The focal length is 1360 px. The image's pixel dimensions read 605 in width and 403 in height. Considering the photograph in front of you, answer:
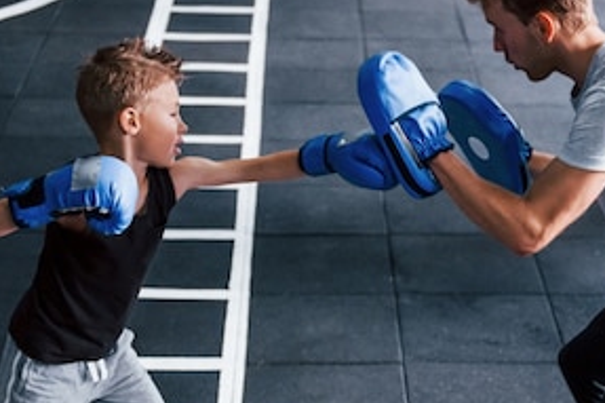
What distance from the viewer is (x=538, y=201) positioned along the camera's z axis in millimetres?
3425

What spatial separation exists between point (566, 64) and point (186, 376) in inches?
102

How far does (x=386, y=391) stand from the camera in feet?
18.0

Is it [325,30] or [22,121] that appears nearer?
[22,121]

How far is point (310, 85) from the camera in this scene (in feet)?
29.0

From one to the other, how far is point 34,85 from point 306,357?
3688 millimetres

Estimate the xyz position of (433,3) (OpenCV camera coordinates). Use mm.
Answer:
(1022, -1542, 10662)

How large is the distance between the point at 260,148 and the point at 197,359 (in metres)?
2.33

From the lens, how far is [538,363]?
18.7 ft

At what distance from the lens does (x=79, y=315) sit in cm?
374

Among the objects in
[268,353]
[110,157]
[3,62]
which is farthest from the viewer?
[3,62]

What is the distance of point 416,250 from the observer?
6.72 meters

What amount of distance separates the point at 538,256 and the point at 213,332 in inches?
68.5

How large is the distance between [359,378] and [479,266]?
3.99ft

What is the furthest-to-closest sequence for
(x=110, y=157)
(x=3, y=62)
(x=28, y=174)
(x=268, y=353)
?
(x=3, y=62) → (x=28, y=174) → (x=268, y=353) → (x=110, y=157)

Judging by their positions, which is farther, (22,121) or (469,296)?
(22,121)

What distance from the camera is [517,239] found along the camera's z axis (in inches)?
136

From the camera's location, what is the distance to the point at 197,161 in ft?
13.0

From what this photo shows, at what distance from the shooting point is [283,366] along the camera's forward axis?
5.67 m

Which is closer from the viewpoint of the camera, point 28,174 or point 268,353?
point 268,353

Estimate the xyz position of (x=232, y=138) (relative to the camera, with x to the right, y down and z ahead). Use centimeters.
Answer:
(-40, -37, 797)

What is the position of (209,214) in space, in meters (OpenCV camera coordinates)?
(-0.48, 0.07, 7.05)

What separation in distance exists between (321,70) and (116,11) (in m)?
1.94
